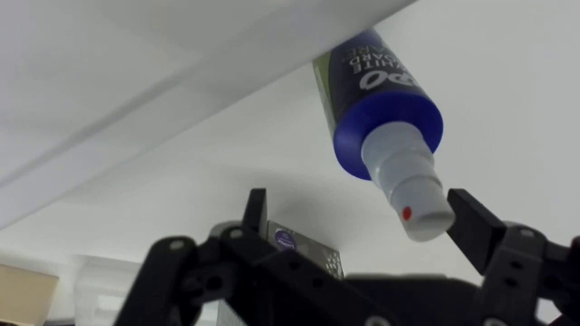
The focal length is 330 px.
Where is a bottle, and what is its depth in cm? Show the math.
Position in the image: (381, 112)
Edges: (347, 171), (433, 103)
Span in pixels = √((433 − 347)² + (171 − 103)²) = 110 px
Physical span ≈ 5.1 cm
Distance = focal length × physical span ÷ span in pixels = 330 × 5.1 ÷ 110 = 15.3 cm
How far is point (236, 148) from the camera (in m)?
0.29
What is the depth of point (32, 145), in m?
0.17
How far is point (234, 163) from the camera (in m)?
0.30
